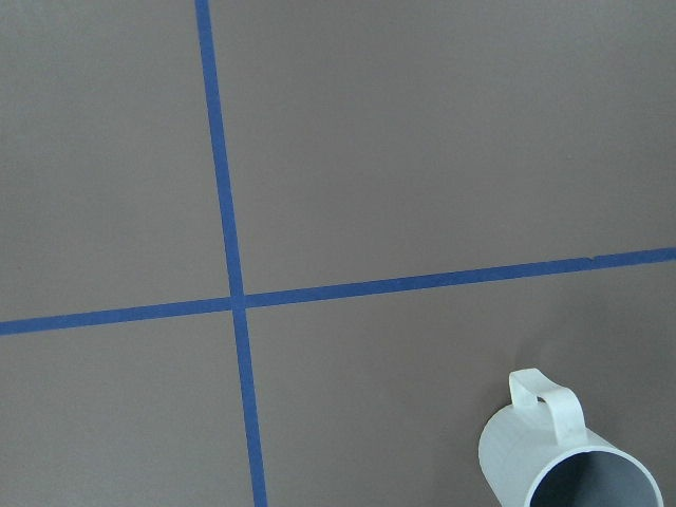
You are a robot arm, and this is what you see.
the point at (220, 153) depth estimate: 14.4 inches
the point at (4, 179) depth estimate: 14.4 inches
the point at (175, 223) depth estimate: 14.5 inches
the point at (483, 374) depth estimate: 14.7 inches
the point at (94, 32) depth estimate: 14.3 inches
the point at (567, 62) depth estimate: 14.5 inches
